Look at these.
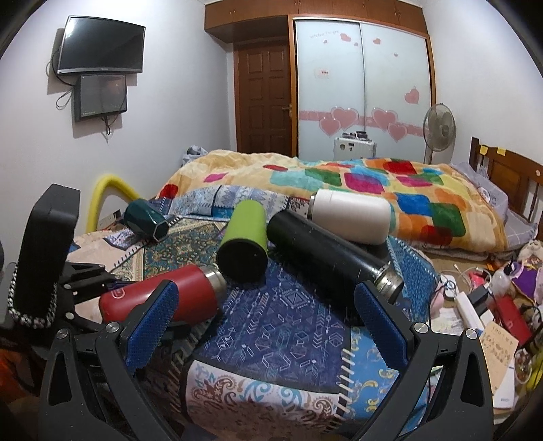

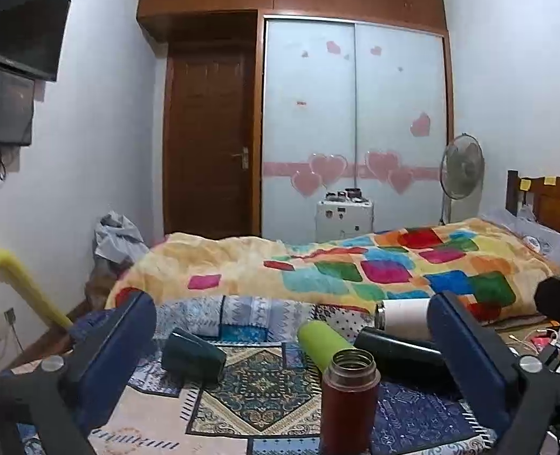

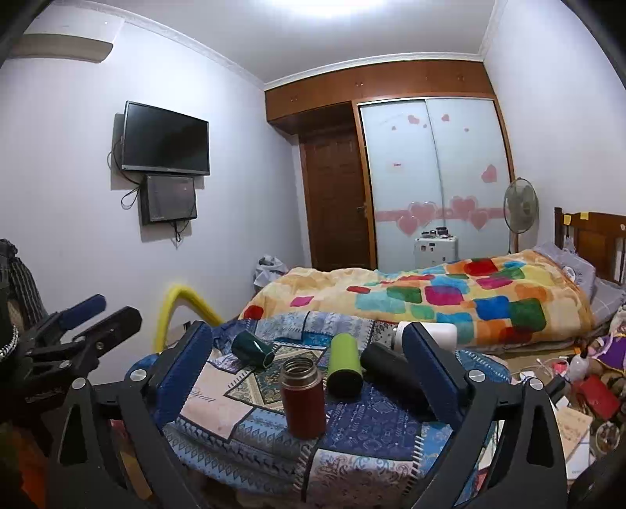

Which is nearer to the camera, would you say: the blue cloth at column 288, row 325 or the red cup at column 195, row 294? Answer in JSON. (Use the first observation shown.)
{"estimate": "red cup"}
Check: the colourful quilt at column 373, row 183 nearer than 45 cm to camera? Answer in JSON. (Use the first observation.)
{"estimate": false}
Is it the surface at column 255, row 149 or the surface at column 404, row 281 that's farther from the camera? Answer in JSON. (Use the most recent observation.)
{"estimate": "surface at column 255, row 149"}
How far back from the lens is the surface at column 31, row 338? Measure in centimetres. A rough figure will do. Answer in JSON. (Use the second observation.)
{"estimate_cm": 115}
